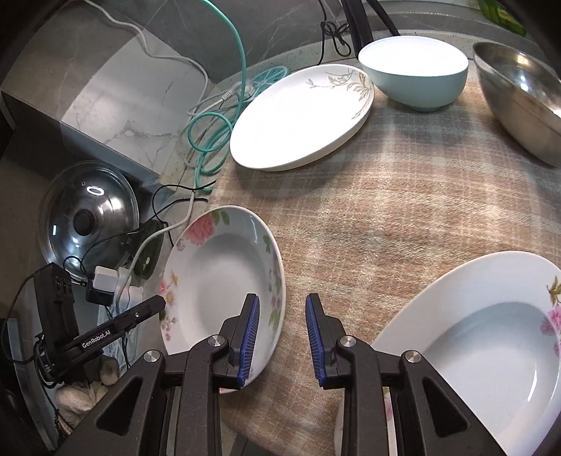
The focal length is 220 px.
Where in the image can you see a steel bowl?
[526, 91]

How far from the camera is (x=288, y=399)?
148 mm

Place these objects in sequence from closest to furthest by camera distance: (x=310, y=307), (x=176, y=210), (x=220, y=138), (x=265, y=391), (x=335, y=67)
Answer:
(x=310, y=307) < (x=265, y=391) < (x=335, y=67) < (x=220, y=138) < (x=176, y=210)

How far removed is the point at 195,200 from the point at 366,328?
0.340m

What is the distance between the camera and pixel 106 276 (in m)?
0.329

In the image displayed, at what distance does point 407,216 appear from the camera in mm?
140

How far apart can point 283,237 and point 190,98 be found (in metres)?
0.460

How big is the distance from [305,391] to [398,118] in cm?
26.1

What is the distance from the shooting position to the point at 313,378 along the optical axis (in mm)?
144

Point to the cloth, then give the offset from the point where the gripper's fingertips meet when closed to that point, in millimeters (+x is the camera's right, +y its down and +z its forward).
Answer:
(385,210), offset (78, -62, 21)

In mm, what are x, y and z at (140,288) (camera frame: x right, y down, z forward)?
(-305, 97, 389)

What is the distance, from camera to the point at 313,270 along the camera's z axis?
0.566 ft

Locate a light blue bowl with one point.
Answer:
(417,73)

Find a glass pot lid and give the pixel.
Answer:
(87, 220)

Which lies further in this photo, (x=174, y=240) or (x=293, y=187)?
(x=174, y=240)

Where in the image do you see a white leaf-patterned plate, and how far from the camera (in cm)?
(301, 116), 23.4 cm

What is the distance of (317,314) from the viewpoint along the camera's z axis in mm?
100

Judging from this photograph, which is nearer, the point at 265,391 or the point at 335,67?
the point at 265,391

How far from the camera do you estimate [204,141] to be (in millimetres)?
430

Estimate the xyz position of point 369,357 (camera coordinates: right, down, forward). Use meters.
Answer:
(0.032, 0.041, 0.067)

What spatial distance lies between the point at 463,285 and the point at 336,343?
83mm

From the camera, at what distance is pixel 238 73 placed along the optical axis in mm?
390
